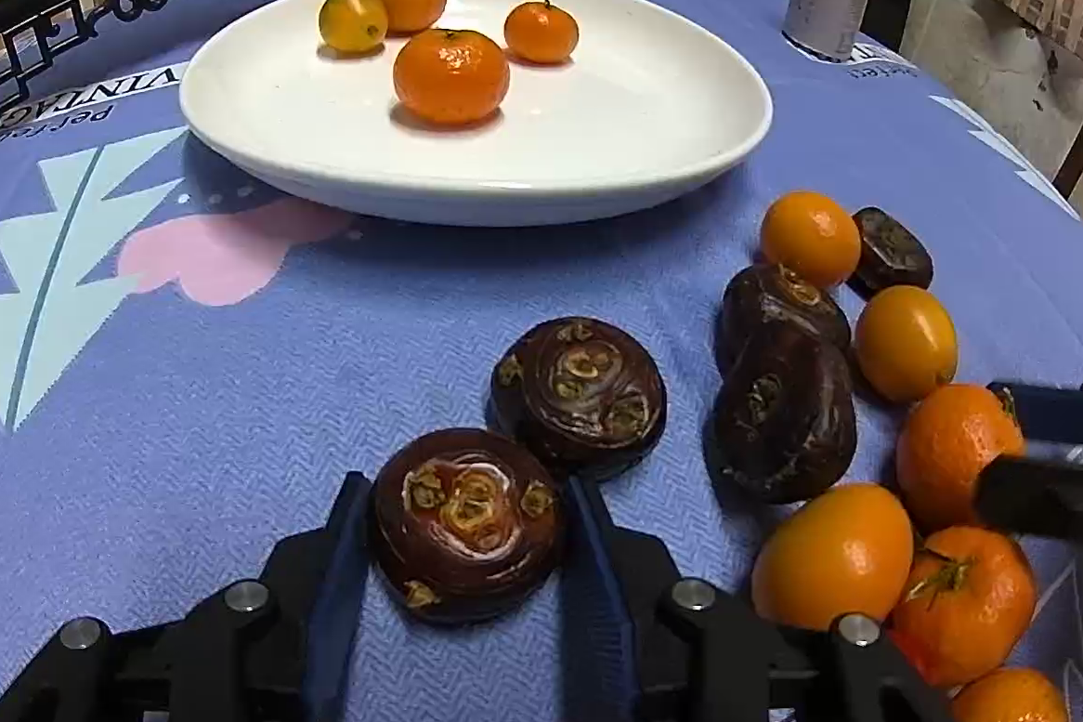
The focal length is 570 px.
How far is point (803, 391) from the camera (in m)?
0.110
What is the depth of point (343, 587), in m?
0.092
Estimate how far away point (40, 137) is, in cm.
23.5
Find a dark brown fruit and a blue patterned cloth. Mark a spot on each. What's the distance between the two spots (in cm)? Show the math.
Dark brown fruit: at (465, 531), depth ≈ 10.2 cm
Blue patterned cloth: at (130, 367), depth ≈ 14.7 cm
Difference in the image plane ≈ 10.3 cm
Depth difference = 14.7 - 10.2 = 4.5 cm
Distance = sqrt(difference in the image plane^2 + depth difference^2) = sqrt(10.3^2 + 4.5^2) = 11.2 cm
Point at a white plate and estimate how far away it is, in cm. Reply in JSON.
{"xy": [656, 107], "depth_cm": 24.4}
